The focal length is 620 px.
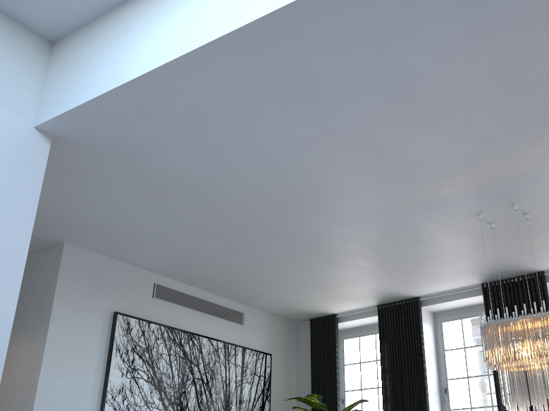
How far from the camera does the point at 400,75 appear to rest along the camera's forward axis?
3.55 meters

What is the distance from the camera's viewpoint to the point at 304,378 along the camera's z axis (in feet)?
28.1

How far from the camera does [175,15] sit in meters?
3.64

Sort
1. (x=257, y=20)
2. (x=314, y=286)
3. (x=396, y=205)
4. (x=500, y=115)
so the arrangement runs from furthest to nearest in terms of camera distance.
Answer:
(x=314, y=286) > (x=396, y=205) > (x=500, y=115) > (x=257, y=20)

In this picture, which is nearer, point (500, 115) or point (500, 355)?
point (500, 115)

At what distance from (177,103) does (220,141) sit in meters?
0.50

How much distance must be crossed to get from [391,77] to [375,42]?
1.11 ft

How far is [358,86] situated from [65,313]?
12.3 ft

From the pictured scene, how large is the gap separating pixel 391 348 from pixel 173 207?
370 cm

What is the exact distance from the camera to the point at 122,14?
4.02m

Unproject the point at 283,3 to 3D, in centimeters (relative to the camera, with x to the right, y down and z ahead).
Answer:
(5, -101, 307)

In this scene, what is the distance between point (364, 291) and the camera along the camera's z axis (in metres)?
7.45

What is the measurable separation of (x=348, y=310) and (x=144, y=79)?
537 centimetres

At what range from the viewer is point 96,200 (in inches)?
207

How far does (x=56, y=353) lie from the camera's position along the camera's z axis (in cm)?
579

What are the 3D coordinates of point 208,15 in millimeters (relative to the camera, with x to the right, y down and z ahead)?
(-360, -1051, 3429)

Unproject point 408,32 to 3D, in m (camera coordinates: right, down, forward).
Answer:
(0.70, -0.91, 3.21)

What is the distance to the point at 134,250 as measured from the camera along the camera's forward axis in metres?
6.33

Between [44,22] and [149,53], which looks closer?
[149,53]

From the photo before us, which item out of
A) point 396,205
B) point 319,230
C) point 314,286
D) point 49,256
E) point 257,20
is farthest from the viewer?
point 314,286

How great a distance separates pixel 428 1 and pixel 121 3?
6.84 ft

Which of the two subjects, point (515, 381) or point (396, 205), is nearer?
point (515, 381)

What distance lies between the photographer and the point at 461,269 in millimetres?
6677
